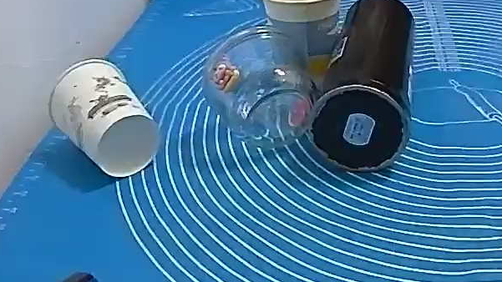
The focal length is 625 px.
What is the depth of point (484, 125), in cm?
47.7
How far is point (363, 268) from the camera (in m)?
0.354
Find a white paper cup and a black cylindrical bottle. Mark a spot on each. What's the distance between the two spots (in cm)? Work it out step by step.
White paper cup: at (103, 116), depth ~ 42.0 cm
Black cylindrical bottle: at (365, 83), depth ~ 40.8 cm
Difference in the image plane ~ 18.2 cm
Depth difference = 42.0 - 40.8 = 1.2 cm
Distance = sqrt(difference in the image plane**2 + depth difference**2) = sqrt(18.2**2 + 1.2**2) = 18.2 cm
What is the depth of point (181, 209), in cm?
41.1
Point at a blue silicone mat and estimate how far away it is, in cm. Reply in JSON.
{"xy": [476, 254], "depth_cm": 35.7}
